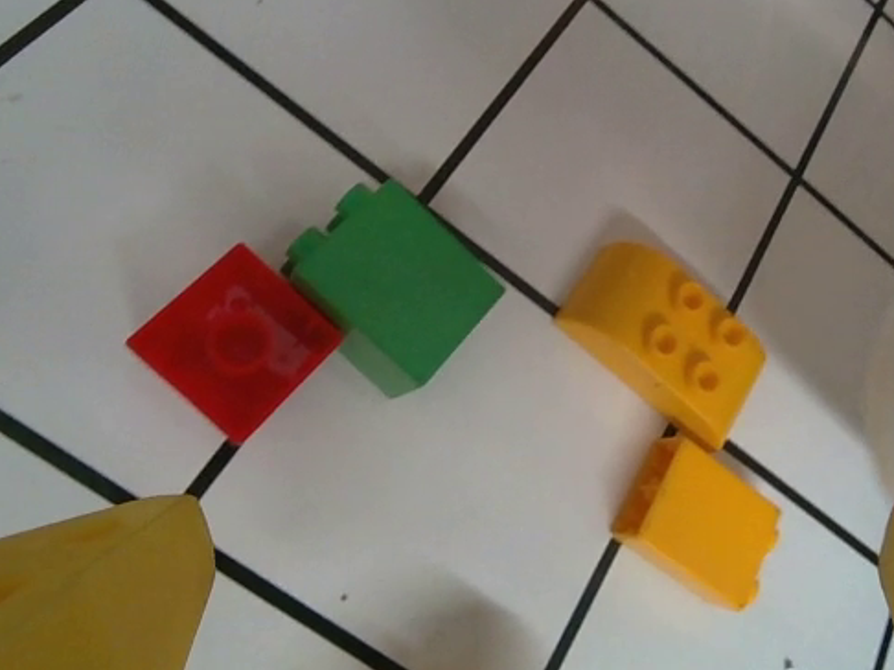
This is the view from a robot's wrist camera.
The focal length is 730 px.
Which piece, right or left, would the green brick at column 389, row 275 land in if the picture were sliced top to bottom at a point between the red plastic brick at column 238, row 339 and the green brick at column 389, row 275?
a) right
b) left
a) right
Along the camera's left-right direction, which way would the green brick at column 389, row 275 have to move to get closer to the red plastic brick at column 238, row 339: left or right?
a) right
b) left
b) left
